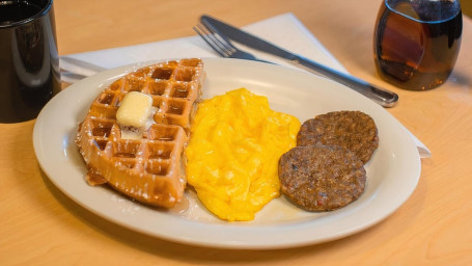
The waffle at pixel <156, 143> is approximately 0.08 metres in width.
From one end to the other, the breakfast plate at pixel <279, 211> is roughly 0.30 metres.
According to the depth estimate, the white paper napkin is 0.94 metres from the camera.
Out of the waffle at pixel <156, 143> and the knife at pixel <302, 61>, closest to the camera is the waffle.
